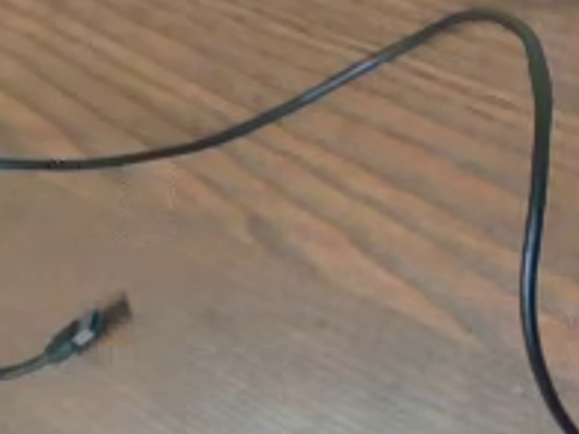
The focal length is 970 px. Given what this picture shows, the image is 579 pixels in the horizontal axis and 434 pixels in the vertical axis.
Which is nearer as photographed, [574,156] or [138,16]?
[574,156]

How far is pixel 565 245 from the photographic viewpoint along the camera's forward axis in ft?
1.150

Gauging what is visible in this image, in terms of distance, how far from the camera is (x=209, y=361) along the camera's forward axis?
1.292ft

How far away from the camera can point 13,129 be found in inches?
18.06

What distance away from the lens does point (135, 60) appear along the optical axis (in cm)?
43.8

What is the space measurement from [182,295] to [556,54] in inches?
6.85

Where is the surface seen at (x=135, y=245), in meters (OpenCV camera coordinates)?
(-0.068, 0.012, 0.419)

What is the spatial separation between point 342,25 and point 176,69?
0.078 metres

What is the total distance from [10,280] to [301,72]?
0.547 feet

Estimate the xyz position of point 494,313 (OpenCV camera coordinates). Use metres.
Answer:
(0.072, 0.034, 0.355)

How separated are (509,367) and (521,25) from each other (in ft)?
0.414

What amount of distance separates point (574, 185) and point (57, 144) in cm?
23.0

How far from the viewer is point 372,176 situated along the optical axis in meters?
0.383

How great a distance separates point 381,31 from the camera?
1.290ft

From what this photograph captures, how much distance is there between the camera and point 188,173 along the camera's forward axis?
415mm

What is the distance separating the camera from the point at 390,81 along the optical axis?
15.26 inches

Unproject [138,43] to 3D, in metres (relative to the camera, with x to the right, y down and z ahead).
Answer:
(-0.070, -0.080, 0.439)

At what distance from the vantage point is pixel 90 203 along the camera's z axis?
432 millimetres

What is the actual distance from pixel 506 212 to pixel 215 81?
0.138m
